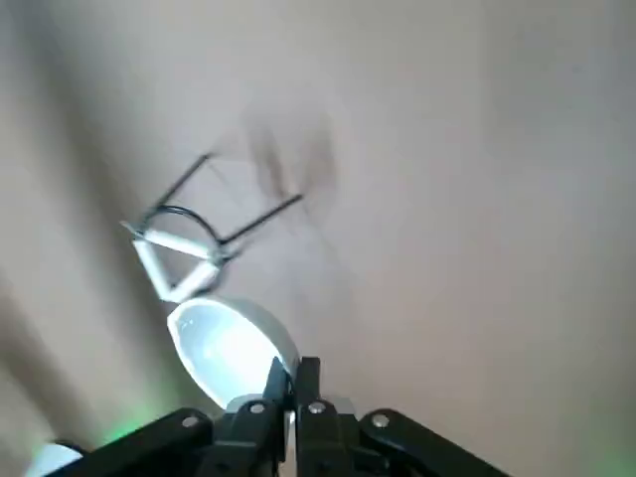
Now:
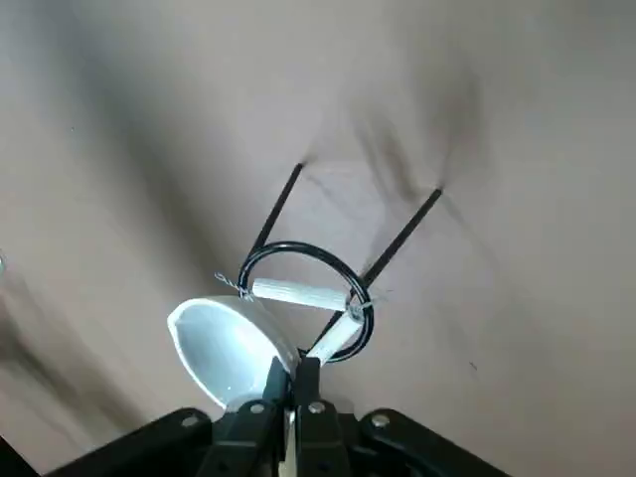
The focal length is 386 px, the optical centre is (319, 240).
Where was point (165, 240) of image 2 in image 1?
[80, 190]
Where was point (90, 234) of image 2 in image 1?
[6, 169]
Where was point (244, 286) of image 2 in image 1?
[141, 232]
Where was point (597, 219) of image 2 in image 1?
[393, 237]
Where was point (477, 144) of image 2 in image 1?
[327, 171]
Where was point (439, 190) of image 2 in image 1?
[300, 196]
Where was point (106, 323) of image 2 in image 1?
[2, 254]
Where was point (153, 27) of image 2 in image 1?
[106, 18]
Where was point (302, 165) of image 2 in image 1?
[206, 157]
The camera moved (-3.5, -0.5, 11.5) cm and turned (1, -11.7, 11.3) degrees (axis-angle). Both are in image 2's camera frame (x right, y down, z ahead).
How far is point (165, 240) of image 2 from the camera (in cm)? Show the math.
Same point in image 1: (80, 190)
Lens distortion: small
Corrected for the turn = (80, 190) rotated by (-1, 11.7, -11.3) degrees = (174, 237)
Parallax in x = 174 - 165 = 9 px, too small to triangulate
Estimated depth ≈ 42.0 cm
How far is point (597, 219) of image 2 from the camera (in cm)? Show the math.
Same point in image 1: (393, 237)
Lens distortion: small
Corrected for the turn = (393, 237) rotated by (-1, 11.7, -11.3) degrees = (477, 220)
Parallax in x = 477 - 597 = -120 px
Pixels from centre = 477 - 319 = 158 px
Depth = (focal length × move right - pixels from centre × move ahead) / parallax = (386 × (-3.5) - 158 × 11.5) / (-120) = (-1351 - 1817) / (-120) = -3168 / (-120) = 26.4 cm
